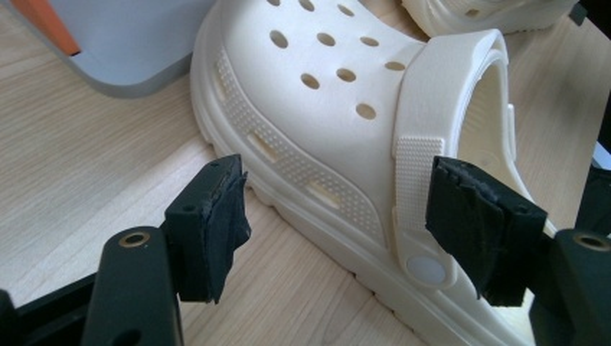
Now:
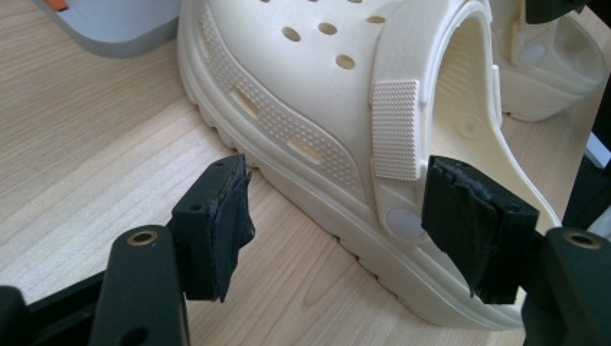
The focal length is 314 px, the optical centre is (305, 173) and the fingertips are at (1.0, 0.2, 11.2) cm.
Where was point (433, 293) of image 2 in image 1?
[451, 332]
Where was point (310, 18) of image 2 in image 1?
[328, 63]
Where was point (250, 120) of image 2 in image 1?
[267, 163]
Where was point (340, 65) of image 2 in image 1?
[361, 115]
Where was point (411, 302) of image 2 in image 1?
[427, 336]
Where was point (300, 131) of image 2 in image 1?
[319, 178]
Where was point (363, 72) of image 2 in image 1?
[385, 123]
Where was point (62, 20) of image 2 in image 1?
[74, 64]
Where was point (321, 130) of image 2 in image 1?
[342, 178]
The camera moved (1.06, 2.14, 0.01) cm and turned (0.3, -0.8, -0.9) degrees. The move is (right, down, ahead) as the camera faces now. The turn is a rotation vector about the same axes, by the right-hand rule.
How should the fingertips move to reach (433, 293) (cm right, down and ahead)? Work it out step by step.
Same point in image 1: (451, 332)
Lens distortion: small
With the camera's turn undone = (451, 332) rotated by (-0.3, 0.8, 0.9) degrees = (454, 337)
Shift in y = 337 - 293 = 44 px
Pixels from centre = 337 - 173 = 164 px
Depth = (focal length × move down - pixels from centre × move ahead) / shift = (314 × 2.14 - 164 × 0.01) / 44 = (671.96 - 1.64) / 44 = 670.32 / 44 = 15.2 cm
Right of the camera = (x - centre x) × depth / focal length = (433 - 305) × 15.2 / 314 = 6.2 cm
Down from the camera = (y - centre y) × depth / focal length = (293 - 173) × 15.2 / 314 = 5.8 cm
Offset = (right, down, depth) - fingertips = (6.2, 5.8, 15.2) - (1.0, 0.2, 11.2) = (5.2, 5.6, 4.0) cm
Would the fingertips close on that exact spot? no
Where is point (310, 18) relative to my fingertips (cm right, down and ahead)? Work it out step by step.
Same point in image 1: (328, 63)
Lens distortion: small
With the camera's turn undone = (328, 63) rotated by (-0.3, 0.8, 0.9) degrees = (334, 65)
Shift in y = 65 - 18 = 47 px
Pixels from centre = 65 - 173 = -108 px
Depth = (focal length × move down - pixels from centre × move ahead) / shift = (314 × 2.14 - (-108) × 0.01) / 47 = (671.96 - (-1.08)) / 47 = 673.04 / 47 = 14.3 cm
Right of the camera = (x - centre x) × depth / focal length = (310 - 305) × 14.3 / 314 = 0.2 cm
Down from the camera = (y - centre y) × depth / focal length = (18 - 173) × 14.3 / 314 = -7.1 cm
Offset = (right, down, depth) - fingertips = (0.2, -7.1, 14.3) - (1.0, 0.2, 11.2) = (-0.8, -7.3, 3.1) cm
Would the fingertips close on that exact spot? no
